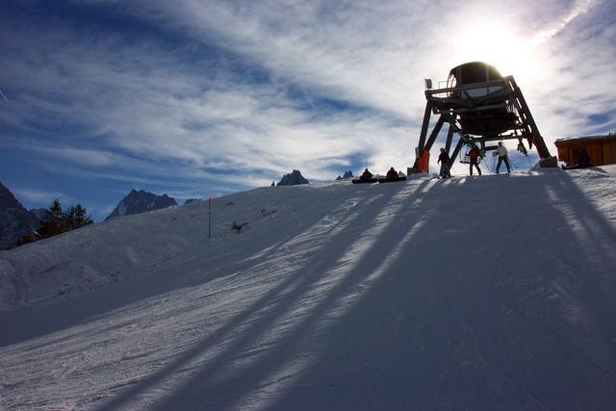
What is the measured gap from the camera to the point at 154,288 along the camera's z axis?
30.7 feet

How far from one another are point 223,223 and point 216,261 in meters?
4.83

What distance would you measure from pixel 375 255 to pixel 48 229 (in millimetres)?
41848

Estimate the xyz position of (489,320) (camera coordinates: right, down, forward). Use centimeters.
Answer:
(189, 119, 443)

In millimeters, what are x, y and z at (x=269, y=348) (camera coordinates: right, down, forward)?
(-411, 1513, 4480)

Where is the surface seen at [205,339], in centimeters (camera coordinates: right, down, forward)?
(-124, 162, 513)

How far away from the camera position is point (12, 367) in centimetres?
587

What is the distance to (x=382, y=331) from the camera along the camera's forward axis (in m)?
4.52

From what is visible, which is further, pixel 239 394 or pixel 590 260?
pixel 590 260

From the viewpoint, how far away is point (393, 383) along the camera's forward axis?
141 inches

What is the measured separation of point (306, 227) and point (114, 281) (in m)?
5.40

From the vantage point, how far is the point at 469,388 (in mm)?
3414

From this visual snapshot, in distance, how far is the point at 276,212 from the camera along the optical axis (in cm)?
1564

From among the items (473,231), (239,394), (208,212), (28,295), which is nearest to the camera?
(239,394)

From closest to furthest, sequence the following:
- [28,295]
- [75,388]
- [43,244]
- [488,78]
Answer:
[75,388], [28,295], [43,244], [488,78]

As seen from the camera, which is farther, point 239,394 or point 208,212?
point 208,212

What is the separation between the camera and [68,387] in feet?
14.8

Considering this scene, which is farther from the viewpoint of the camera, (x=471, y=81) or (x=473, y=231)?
(x=471, y=81)

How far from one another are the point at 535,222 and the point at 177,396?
7.02 metres

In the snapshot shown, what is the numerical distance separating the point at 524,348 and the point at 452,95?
74.4ft

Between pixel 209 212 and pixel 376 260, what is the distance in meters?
10.6

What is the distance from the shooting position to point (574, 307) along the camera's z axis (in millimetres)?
4445

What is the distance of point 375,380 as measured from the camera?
12.0 ft
